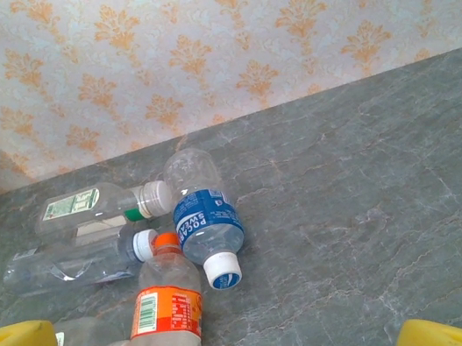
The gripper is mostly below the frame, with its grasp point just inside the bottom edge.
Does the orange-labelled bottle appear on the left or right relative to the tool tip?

Left

